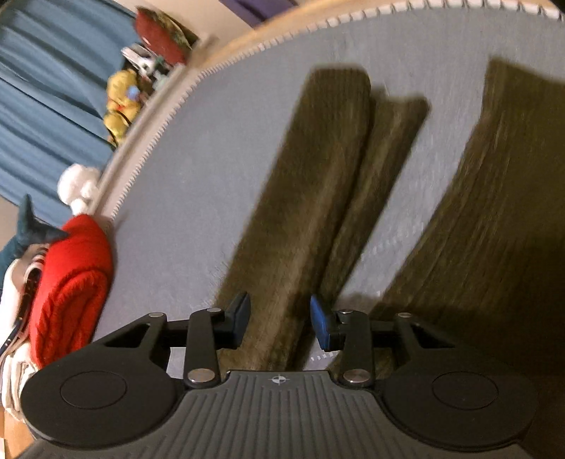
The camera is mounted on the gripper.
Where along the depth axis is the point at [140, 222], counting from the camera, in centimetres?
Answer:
69.1
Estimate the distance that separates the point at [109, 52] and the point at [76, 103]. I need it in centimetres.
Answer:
41.9
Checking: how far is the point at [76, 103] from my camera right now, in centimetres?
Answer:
120.6
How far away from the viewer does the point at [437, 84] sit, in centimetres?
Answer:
19.8
